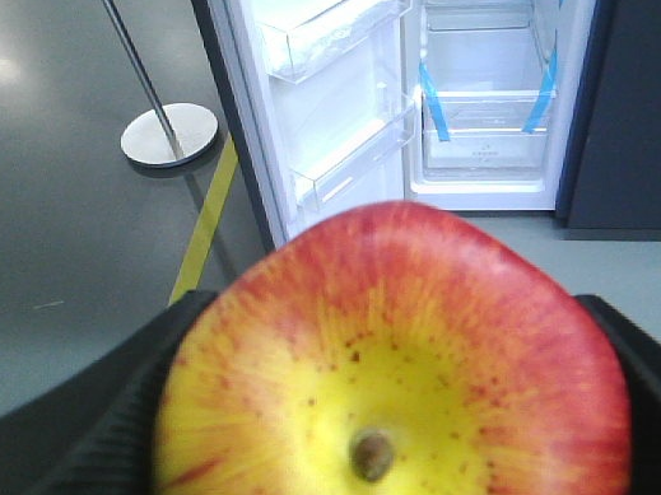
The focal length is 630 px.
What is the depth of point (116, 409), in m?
0.078
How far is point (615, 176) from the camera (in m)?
1.380
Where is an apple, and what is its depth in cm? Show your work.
Position in the image: (395, 363)
Edges: (177, 353), (614, 353)
Size in the image = 614 − 177 = 437 px
True size ≈ 6.2 cm
Distance = focal length × true size / size in the image = 630 × 6.2 / 437 = 8.9 cm
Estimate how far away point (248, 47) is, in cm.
84.8
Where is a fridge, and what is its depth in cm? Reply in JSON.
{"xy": [399, 38], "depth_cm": 109.0}
